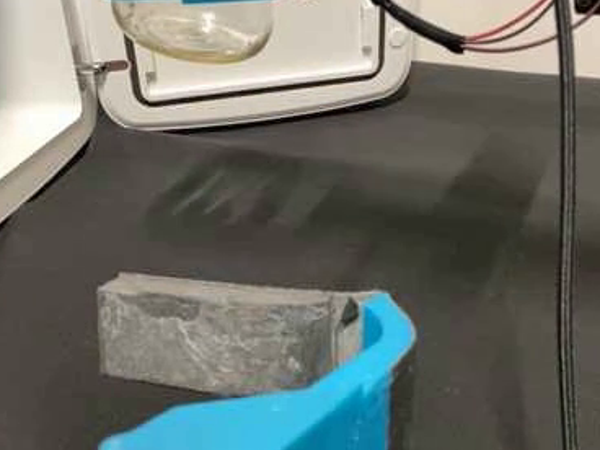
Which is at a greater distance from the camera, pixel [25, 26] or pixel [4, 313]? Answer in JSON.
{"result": "pixel [25, 26]"}

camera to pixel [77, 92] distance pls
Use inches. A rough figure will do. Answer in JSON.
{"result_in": 22}

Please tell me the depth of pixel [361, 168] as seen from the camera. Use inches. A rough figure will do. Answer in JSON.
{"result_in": 21}

